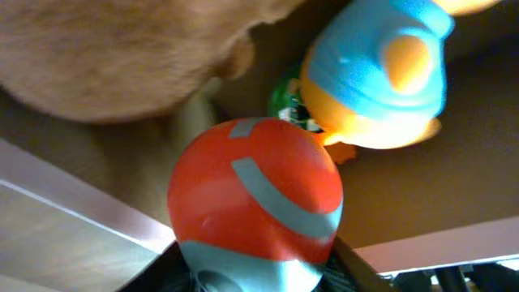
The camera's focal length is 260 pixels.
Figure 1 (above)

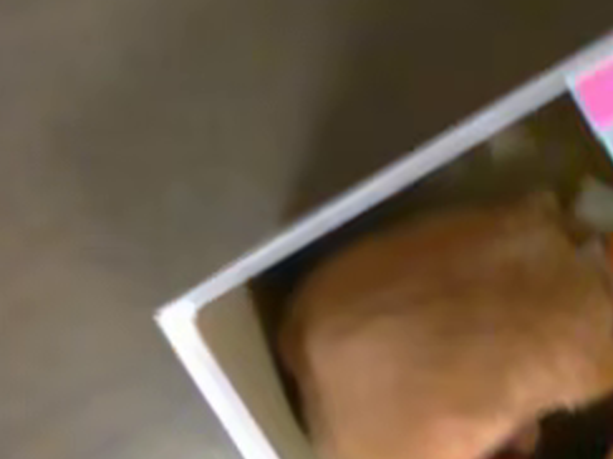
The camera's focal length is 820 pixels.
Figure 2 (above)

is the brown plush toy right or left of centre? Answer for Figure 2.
Right

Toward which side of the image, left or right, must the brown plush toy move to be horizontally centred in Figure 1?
Right

